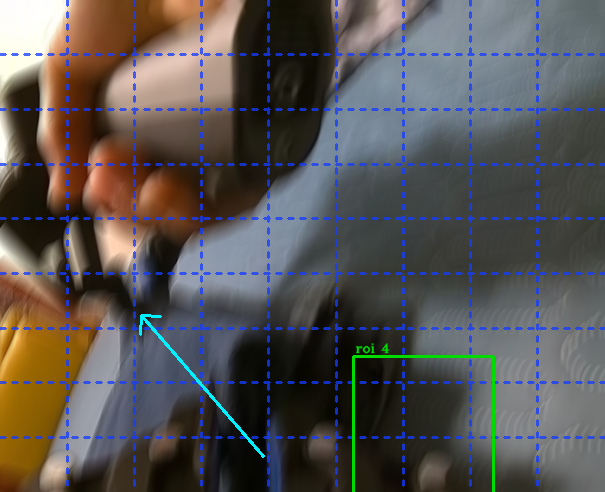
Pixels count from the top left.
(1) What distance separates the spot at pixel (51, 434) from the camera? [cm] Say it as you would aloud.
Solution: one hundred twenty-eight centimetres
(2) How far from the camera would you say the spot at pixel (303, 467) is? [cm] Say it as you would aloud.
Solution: seven centimetres
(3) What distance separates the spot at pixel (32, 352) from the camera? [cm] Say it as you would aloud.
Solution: one hundred twenty-eight centimetres
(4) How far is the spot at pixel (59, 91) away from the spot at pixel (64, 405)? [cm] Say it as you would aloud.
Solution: one hundred eighty-seven centimetres
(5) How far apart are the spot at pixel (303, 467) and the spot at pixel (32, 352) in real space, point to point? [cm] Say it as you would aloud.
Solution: one hundred eighty centimetres
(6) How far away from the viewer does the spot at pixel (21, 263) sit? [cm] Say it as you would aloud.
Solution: one hundred eighty-seven centimetres
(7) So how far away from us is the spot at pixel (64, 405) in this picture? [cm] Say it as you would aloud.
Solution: one hundred thirty-six centimetres
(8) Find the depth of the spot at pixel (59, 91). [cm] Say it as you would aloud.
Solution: nine centimetres
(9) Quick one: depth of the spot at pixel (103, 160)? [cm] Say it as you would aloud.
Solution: nine centimetres
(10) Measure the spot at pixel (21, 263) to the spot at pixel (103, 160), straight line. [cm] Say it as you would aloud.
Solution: two hundred fifty-four centimetres
